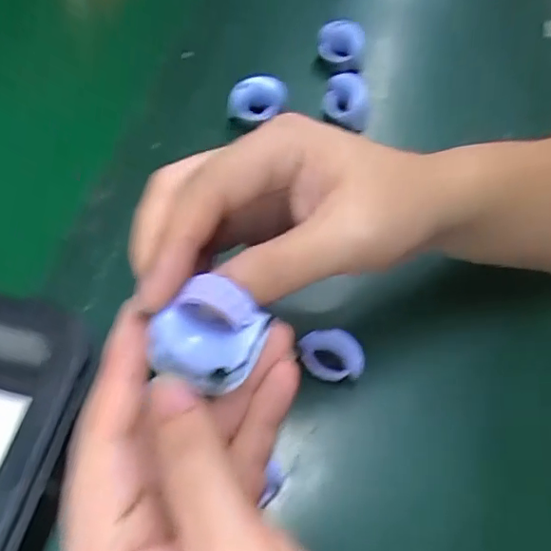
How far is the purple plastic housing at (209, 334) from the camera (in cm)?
20.1
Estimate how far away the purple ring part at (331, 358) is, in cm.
31.4
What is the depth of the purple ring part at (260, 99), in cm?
40.4
